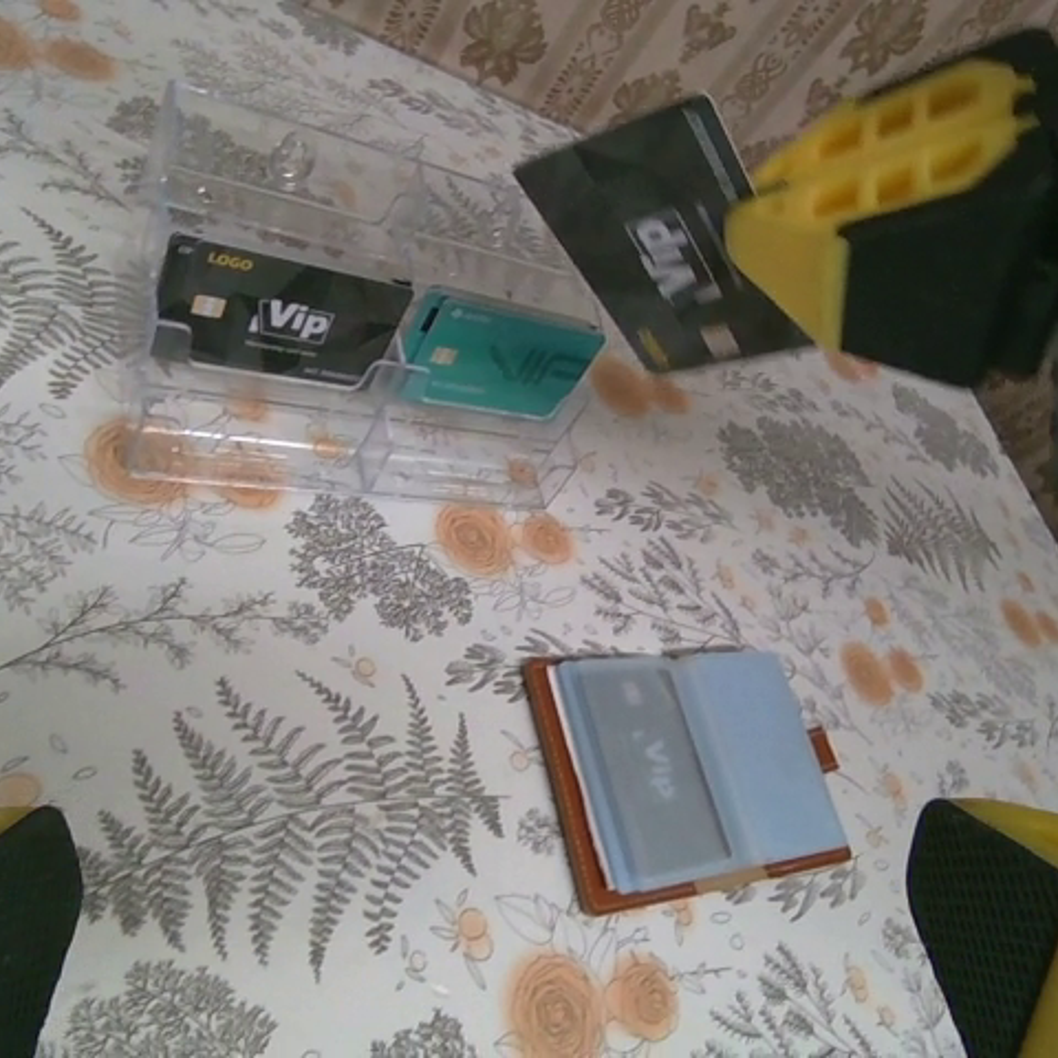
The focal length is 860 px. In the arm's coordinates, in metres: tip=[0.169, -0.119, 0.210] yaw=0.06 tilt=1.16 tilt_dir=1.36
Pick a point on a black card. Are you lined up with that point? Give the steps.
Black card: at (635, 197)
Where the gripper would land if it went straight down: (116, 1030)
Error right in the image ≈ 0.048 m
Error up in the image ≈ 0.165 m
Image right, in the arm's axes = (cos(yaw), sin(yaw)) = (cos(0.06), sin(0.06)) = (0.998, 0.060)
Image up, in the arm's axes = (-sin(yaw), cos(yaw)) = (-0.060, 0.998)
Move = error right × image right + error up × image up = 0.048 × (0.998, 0.060) + 0.165 × (-0.060, 0.998) = (0.038, 0.168) m
Target = tip + move = (0.169, -0.119) + (0.038, 0.168) = (0.207, 0.049) m
Distance to move = √(0.038² + 0.168²) = 0.172 m
Lined up (within 0.02 m)? 0.172 ≥ 0.02, so no
